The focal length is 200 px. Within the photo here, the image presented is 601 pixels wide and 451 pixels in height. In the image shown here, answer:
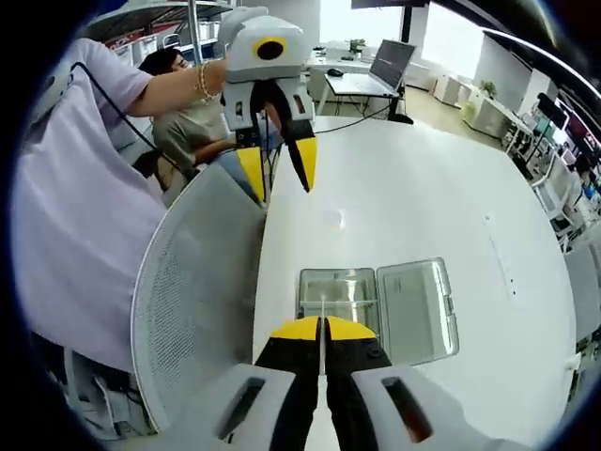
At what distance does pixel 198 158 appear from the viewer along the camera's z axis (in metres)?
0.775

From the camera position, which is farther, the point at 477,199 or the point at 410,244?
the point at 477,199

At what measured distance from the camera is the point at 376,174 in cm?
49.2

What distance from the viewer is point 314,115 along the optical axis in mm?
175

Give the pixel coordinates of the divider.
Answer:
(323, 314)

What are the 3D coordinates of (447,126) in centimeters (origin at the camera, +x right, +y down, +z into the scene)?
(216.0, -170.0, 240.0)

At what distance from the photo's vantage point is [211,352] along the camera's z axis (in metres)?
0.233

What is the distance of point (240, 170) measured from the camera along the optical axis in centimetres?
84.0

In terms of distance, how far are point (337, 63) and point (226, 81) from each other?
223.3 cm

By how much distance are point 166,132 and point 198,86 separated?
0.583 meters

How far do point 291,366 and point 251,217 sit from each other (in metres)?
0.349

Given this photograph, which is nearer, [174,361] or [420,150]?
[174,361]

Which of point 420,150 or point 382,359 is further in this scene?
point 420,150

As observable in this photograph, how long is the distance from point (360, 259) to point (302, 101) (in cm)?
28.3

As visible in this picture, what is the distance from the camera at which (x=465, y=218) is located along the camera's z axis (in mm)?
417

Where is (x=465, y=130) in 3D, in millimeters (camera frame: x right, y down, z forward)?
(2658, -1774, 2444)

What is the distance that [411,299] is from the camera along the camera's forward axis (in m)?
0.268

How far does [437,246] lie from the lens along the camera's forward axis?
37.3 cm

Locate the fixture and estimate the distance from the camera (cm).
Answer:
(340,293), 29.3 cm
